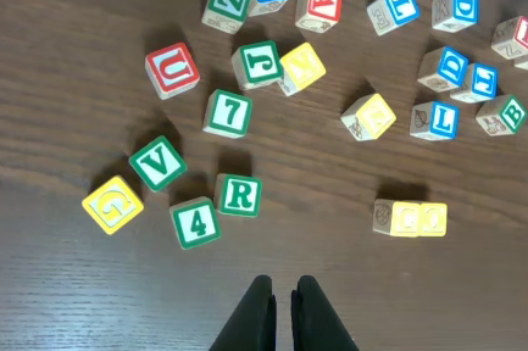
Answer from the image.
Could you tell me whether the yellow cube located at x=303, y=65 would fit into a gap 0.9 inches wide? (Y/N)

N.

